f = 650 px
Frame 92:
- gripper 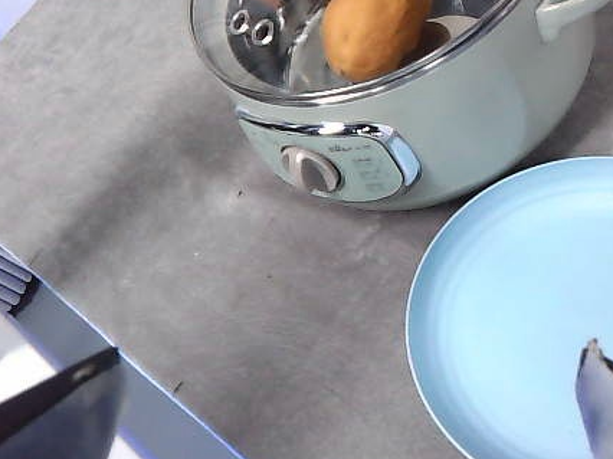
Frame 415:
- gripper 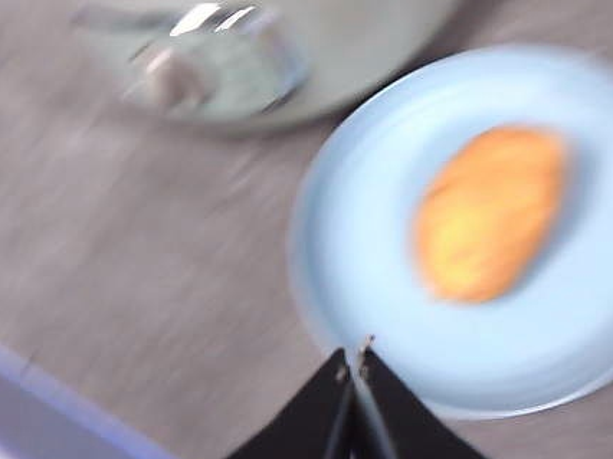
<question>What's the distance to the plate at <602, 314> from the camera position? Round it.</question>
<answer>31 cm</answer>
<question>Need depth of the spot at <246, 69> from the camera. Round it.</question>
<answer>33 cm</answer>
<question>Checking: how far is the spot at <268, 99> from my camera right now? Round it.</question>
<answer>35 cm</answer>
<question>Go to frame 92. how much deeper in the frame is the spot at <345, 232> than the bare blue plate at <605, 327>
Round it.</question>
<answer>12 cm</answer>
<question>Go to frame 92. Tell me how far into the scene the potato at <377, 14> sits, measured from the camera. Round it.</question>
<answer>42 cm</answer>
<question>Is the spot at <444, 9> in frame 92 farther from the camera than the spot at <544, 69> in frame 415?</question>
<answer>yep</answer>
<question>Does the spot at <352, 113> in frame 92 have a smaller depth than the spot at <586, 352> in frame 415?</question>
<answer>nope</answer>
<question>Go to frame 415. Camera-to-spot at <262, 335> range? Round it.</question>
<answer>37 cm</answer>
